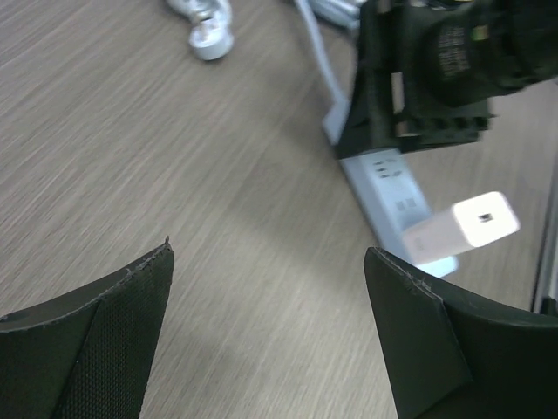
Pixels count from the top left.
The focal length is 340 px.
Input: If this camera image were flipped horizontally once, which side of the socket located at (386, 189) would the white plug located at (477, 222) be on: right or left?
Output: left
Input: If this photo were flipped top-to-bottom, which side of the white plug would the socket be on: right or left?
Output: left
